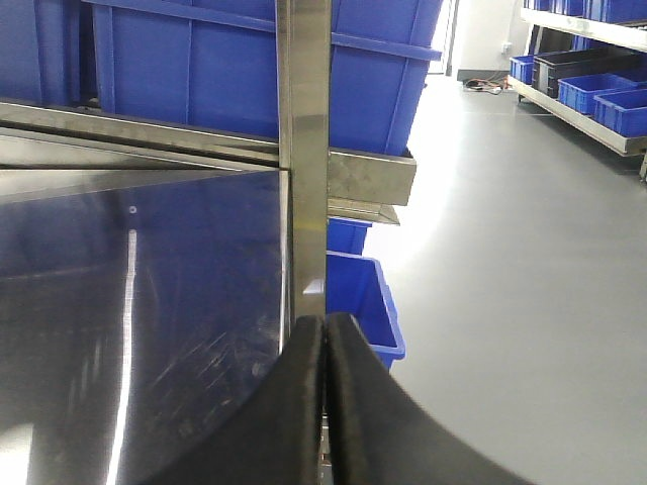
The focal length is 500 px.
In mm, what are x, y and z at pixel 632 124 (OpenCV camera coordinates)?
(1757, -579, 2882)

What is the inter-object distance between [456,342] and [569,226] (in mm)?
1090

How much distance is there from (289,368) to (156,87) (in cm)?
69.3

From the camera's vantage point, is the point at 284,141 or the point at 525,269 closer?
the point at 284,141

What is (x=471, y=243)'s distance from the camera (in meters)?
2.221

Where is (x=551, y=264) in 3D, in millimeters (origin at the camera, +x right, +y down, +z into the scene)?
(928, 156, 2057)

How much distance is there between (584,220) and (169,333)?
2461 millimetres

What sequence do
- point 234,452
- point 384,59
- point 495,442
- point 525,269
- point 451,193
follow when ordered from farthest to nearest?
point 451,193, point 525,269, point 495,442, point 384,59, point 234,452

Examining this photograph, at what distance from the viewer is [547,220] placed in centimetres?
241.2

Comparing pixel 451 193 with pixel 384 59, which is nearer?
pixel 384 59

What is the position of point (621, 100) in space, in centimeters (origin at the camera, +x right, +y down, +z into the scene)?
(182.7, -77.4, 310.9)

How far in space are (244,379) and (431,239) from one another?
6.526 ft

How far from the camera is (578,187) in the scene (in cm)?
277.0

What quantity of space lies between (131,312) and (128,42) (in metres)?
0.448

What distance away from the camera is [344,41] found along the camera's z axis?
678 millimetres

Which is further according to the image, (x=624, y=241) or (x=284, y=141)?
(x=624, y=241)

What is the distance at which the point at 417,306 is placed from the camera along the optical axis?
1.795m

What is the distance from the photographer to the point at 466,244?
7.256ft

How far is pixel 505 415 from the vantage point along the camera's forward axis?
1355 millimetres

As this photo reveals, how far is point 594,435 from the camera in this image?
129.2 centimetres

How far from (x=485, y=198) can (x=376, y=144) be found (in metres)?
2.031

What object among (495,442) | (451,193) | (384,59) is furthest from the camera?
(451,193)

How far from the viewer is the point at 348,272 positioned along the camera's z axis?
129.6 centimetres
